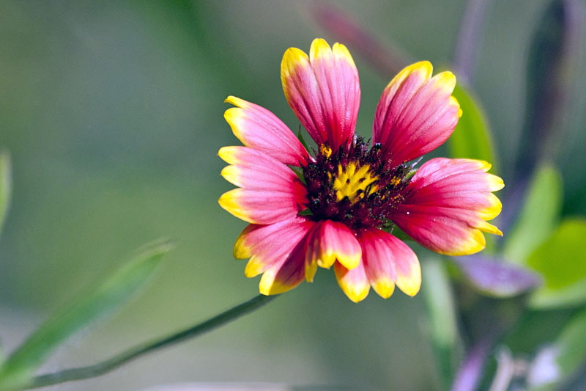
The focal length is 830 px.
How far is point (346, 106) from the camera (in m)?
0.174
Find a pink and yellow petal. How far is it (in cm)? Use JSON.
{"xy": [450, 206], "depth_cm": 16.6}
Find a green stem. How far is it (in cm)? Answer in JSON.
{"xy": [149, 345], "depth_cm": 15.6}
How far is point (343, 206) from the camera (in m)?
0.173
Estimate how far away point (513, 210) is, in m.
0.240
